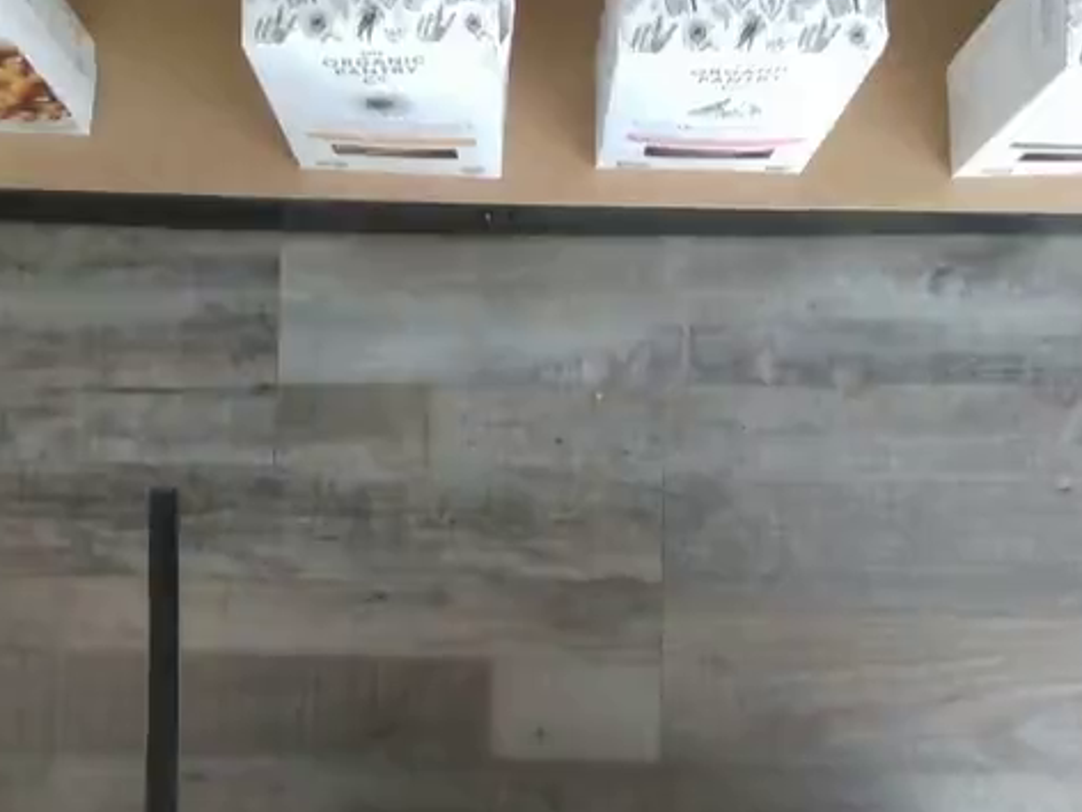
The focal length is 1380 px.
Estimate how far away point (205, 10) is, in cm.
82.4
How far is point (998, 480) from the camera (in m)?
0.86
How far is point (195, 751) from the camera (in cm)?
87.0
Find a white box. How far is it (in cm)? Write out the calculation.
Position in the image: (374, 69)
Edges: (253, 71), (507, 71)
Size in pixels = 507 - 253 = 254 px
True size: about 12.2 cm
Distance from the camera = focal length * true size / size in pixels = 1380 * 12.2 / 254 = 66.3 cm
